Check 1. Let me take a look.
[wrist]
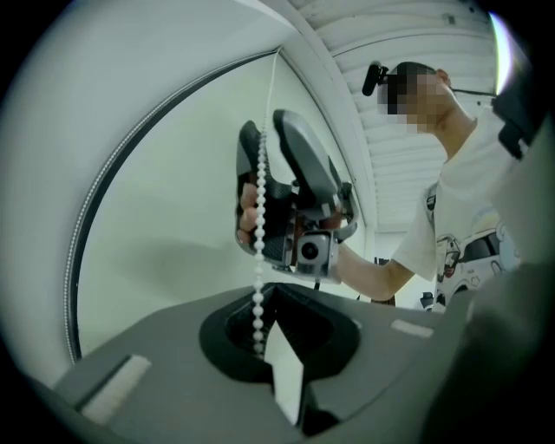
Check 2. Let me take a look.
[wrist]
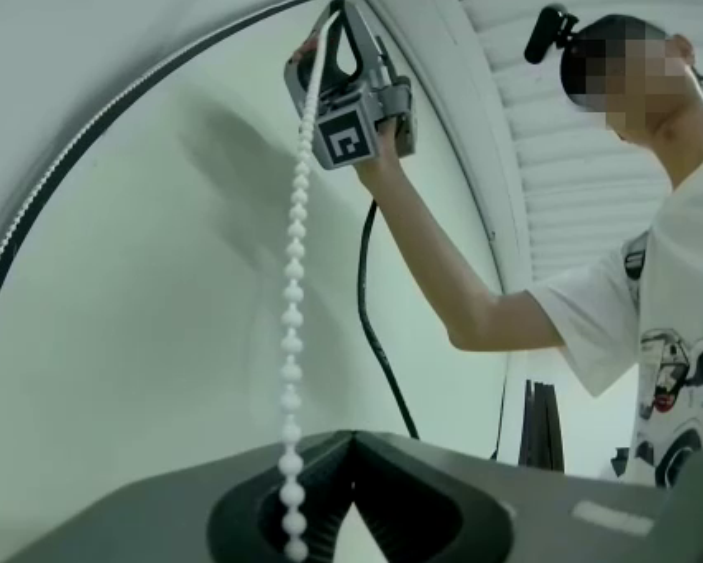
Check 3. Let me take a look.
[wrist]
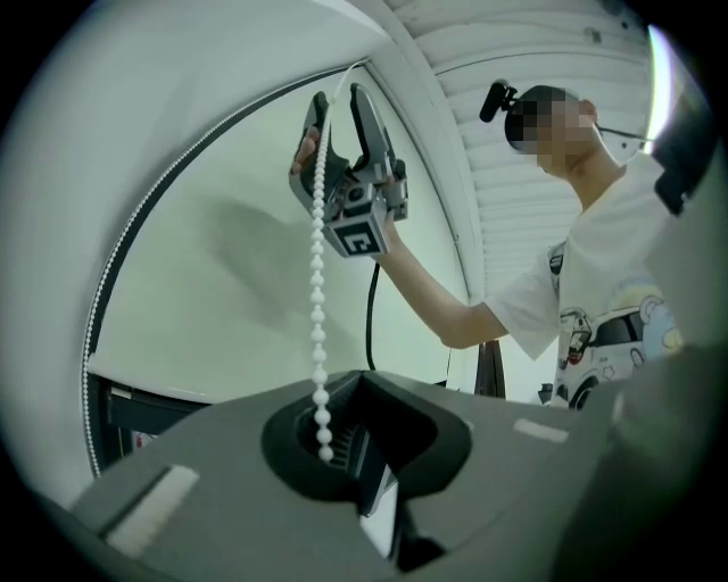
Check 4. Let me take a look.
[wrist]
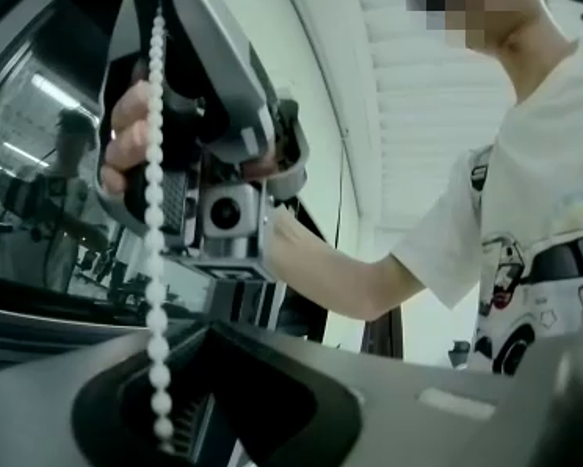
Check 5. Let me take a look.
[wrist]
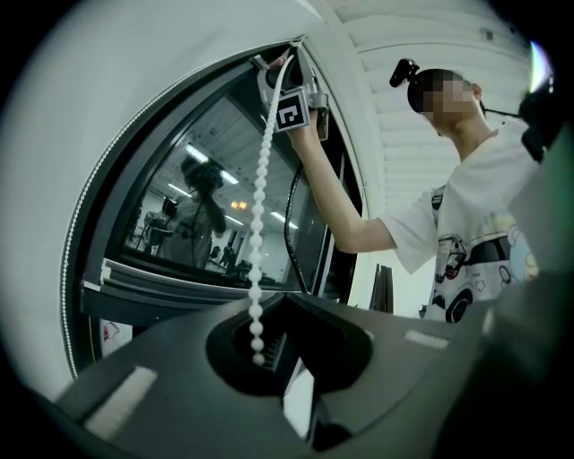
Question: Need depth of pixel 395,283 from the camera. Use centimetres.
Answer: 226.0 cm

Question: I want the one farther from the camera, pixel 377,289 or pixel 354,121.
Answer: pixel 377,289

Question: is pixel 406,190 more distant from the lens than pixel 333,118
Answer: yes

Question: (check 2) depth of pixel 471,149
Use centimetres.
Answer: 118.4 cm

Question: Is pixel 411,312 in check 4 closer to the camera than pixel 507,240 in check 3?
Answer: no

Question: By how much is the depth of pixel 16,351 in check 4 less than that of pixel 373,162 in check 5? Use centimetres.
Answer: 120.0 cm

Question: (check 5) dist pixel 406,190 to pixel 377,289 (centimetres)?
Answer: 199.3 cm

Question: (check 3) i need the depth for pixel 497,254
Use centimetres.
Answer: 208.2 cm

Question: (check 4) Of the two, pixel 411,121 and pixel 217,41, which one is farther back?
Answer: pixel 411,121

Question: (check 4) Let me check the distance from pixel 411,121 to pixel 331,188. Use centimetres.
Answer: 121.2 cm

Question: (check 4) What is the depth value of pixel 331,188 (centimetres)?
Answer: 143.8 cm

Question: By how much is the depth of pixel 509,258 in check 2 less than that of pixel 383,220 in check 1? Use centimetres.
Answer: 93.3 cm

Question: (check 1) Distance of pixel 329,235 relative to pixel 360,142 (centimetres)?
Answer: 163.9 cm

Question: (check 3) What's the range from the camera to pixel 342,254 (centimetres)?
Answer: 22.4 cm

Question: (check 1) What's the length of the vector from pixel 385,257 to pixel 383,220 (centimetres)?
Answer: 103.2 cm

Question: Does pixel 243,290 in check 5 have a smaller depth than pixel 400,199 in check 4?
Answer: yes

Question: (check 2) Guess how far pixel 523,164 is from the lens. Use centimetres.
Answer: 143.3 cm

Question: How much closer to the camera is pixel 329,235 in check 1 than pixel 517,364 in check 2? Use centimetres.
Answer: 244.0 cm

